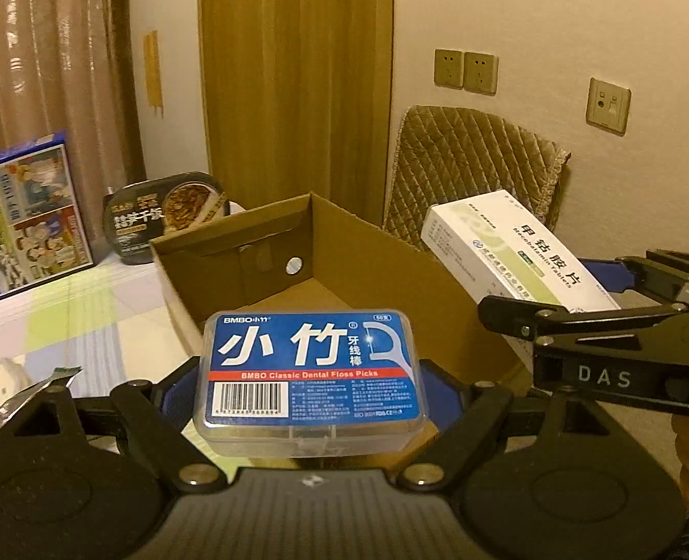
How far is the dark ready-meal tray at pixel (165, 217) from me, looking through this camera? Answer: The depth of the dark ready-meal tray at pixel (165, 217) is 21.3 inches.
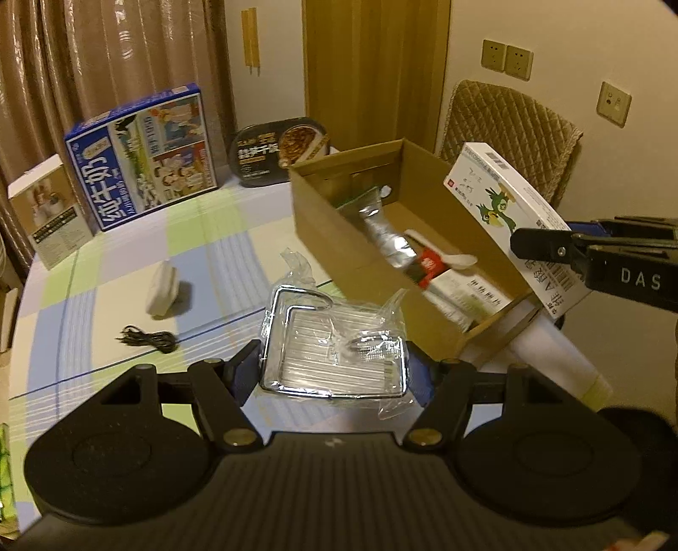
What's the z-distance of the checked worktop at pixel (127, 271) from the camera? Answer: The depth of the checked worktop at pixel (127, 271) is 17.6 inches.
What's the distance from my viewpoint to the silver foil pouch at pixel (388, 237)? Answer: The silver foil pouch at pixel (388, 237) is at a depth of 14.3 inches.
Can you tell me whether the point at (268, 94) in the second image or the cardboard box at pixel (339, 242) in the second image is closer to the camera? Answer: In the depth comparison of the point at (268, 94) in the second image and the cardboard box at pixel (339, 242) in the second image, the closer one is the cardboard box at pixel (339, 242) in the second image.
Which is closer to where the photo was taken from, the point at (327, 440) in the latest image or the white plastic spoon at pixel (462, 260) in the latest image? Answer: In the comparison between the point at (327, 440) in the latest image and the white plastic spoon at pixel (462, 260) in the latest image, the closer to the camera is the point at (327, 440) in the latest image.
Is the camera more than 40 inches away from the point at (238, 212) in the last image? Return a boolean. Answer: False
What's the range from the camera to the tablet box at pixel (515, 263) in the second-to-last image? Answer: In camera coordinates, the tablet box at pixel (515, 263) in the second-to-last image has a depth of 7.7 inches.
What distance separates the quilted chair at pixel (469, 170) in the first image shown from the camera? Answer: From the lens, the quilted chair at pixel (469, 170) in the first image shown is about 29.4 inches away.
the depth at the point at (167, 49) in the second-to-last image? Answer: Seen from the camera, the point at (167, 49) in the second-to-last image lies at a depth of 28.2 inches.
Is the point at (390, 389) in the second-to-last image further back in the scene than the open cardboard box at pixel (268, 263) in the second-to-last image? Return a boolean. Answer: False
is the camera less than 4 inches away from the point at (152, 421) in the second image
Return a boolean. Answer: True
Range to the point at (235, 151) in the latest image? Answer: The estimated depth of the point at (235, 151) in the latest image from the camera is 22.3 inches.
